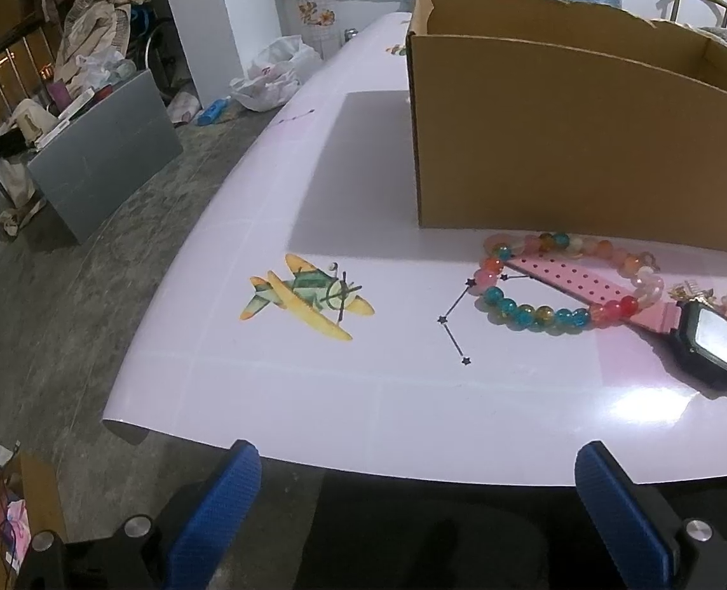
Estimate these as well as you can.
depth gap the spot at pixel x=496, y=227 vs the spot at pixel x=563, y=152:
43 mm.
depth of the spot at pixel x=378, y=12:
1380 mm.
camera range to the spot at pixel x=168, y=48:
1267 mm.
